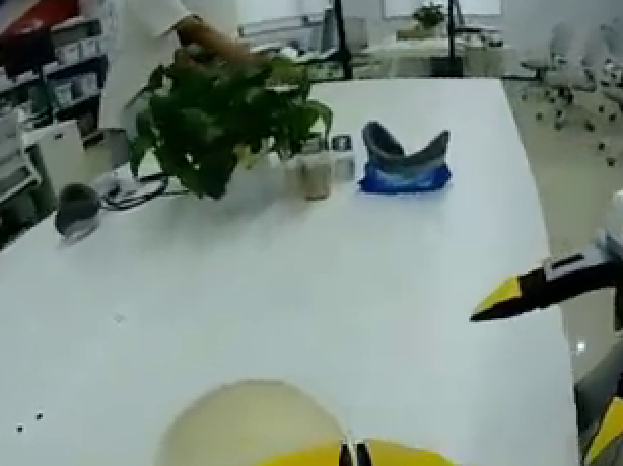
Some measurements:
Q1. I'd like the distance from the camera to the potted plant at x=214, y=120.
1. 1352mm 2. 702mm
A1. 2. 702mm

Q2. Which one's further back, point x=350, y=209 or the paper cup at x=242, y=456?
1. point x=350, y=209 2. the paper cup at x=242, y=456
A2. 1. point x=350, y=209

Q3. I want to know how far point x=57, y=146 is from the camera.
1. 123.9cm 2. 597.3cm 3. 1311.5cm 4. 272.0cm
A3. 4. 272.0cm

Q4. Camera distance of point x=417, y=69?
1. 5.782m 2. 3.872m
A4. 2. 3.872m

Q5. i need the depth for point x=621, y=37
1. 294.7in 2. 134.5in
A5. 2. 134.5in

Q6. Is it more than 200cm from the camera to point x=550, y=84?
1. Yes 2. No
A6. 1. Yes

